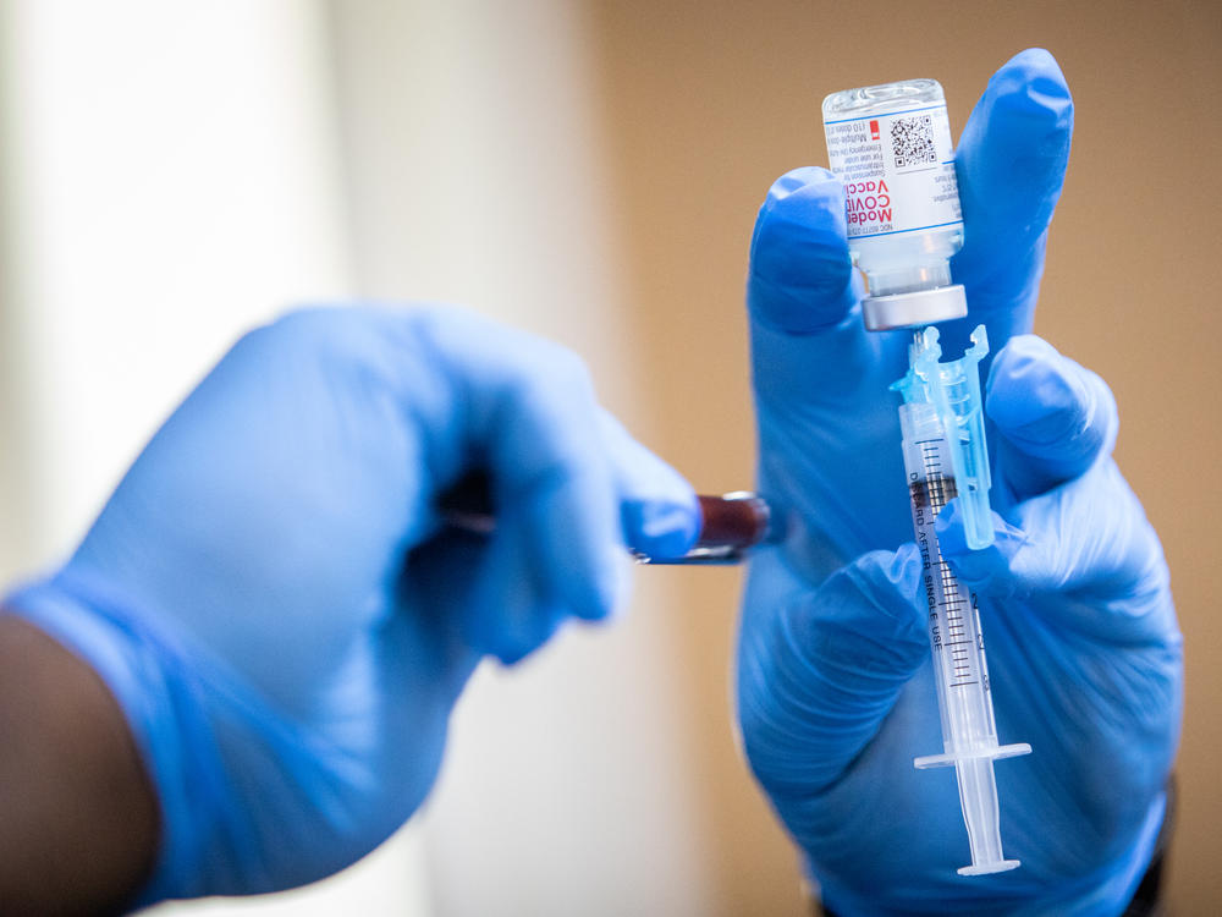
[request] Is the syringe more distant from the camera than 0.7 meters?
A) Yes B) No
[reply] B
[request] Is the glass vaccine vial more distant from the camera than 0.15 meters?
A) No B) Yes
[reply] B
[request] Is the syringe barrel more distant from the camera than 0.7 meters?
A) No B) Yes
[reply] A
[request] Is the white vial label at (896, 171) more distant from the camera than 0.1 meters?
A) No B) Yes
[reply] B
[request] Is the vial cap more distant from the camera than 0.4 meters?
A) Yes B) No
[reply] B
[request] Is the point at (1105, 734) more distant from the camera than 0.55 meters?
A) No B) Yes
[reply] A
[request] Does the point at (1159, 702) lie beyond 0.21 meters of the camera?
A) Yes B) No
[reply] A
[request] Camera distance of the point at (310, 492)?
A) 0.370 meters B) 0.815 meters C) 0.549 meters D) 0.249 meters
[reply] D
